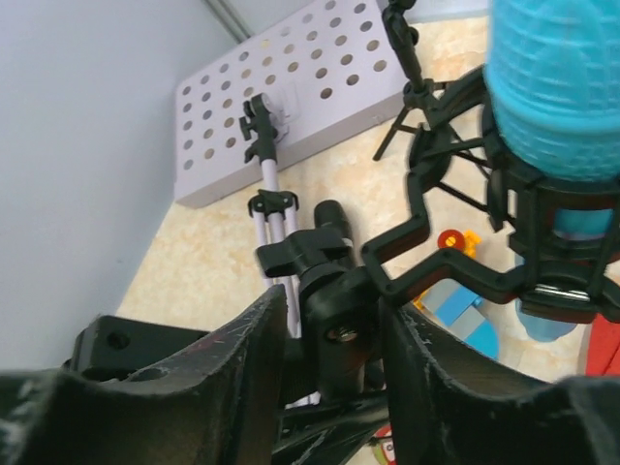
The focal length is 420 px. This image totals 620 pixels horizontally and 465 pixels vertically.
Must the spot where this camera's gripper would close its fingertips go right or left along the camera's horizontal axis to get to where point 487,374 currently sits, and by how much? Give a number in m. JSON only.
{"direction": "right", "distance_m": 0.023}

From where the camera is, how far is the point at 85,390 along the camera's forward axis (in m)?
0.035

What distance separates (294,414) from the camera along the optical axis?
0.150m

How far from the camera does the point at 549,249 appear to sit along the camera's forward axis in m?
0.104

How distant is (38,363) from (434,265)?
2.525ft

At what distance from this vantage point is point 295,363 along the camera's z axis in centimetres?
13.6

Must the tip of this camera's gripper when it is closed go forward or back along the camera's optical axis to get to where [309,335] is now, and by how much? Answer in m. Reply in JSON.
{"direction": "back", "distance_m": 0.031}

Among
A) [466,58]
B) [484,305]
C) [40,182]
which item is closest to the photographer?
[484,305]

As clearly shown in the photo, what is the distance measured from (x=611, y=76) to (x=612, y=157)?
0.021 metres

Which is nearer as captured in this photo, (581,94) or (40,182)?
(581,94)

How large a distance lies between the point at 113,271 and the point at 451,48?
668 millimetres

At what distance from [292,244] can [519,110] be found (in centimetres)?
7.1

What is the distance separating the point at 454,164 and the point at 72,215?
0.591 metres

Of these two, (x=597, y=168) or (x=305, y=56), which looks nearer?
(x=597, y=168)

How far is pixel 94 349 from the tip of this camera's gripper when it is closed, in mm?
87

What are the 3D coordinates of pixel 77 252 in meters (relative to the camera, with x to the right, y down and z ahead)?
(-0.378, 0.033, 0.712)

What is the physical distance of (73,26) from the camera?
0.655 meters

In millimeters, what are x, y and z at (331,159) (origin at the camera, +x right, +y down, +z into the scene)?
(33, -107, 616)

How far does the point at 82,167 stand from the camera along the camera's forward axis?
69.9cm

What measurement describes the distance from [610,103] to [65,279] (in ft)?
2.565

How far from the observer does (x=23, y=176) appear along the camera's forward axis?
2.089 feet

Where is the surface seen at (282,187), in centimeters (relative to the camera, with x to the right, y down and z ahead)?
(-4.0, -6.8, 64.1)

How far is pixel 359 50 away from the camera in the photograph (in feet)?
2.005

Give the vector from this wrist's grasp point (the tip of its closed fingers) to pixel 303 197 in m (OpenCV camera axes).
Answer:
(-0.016, -0.073, 0.462)

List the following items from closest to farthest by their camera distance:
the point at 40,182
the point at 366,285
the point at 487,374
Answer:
the point at 487,374, the point at 366,285, the point at 40,182

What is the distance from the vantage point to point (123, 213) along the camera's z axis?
76.4cm

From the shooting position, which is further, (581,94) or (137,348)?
(137,348)
